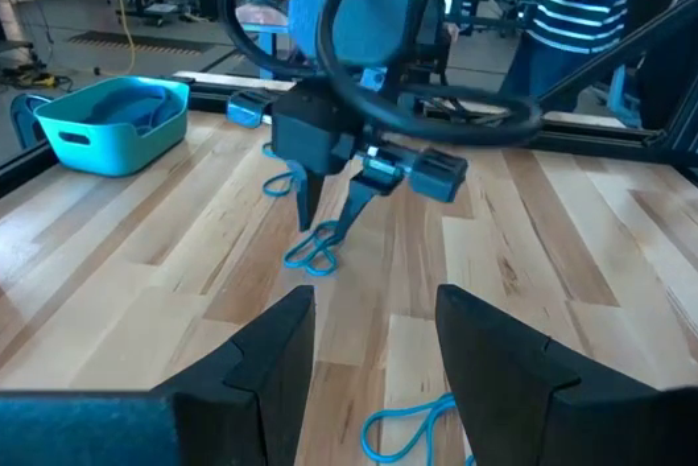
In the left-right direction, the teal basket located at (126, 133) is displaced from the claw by 21.8 centimeters left.
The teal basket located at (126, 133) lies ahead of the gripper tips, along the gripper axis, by 31.7 centimeters.
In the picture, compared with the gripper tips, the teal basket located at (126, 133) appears higher.
